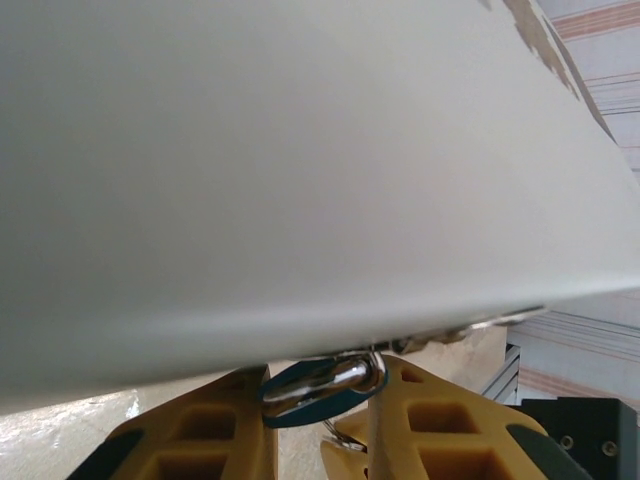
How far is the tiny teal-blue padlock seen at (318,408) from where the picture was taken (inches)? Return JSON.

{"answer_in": 2.6}

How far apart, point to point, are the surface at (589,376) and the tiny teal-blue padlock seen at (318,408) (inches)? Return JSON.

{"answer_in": 26.2}

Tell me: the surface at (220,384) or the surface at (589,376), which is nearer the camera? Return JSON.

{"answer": "surface at (220,384)"}

